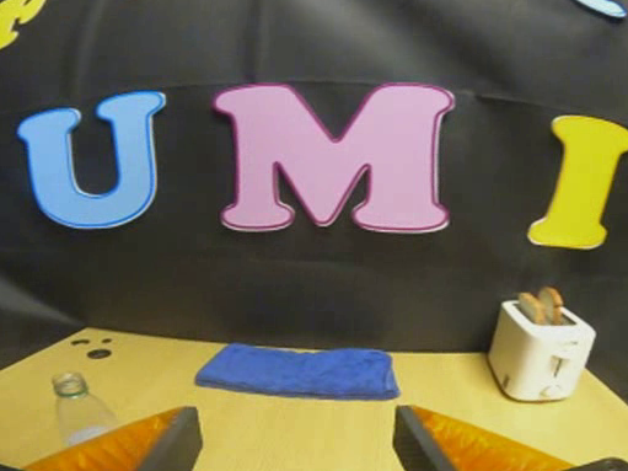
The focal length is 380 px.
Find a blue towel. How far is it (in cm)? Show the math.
Pixel: (347, 374)
Endpoints: (205, 367), (394, 376)
Apparent size = sqrt((394 - 205)^2 + (376 - 367)^2) = 189 px
Actual size: about 35.9 cm
Distance = focal length * actual size / apparent size = 380 * 35.9 / 189 = 72.2 cm
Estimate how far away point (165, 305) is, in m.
0.719
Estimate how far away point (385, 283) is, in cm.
63.6
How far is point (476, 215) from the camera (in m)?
0.555
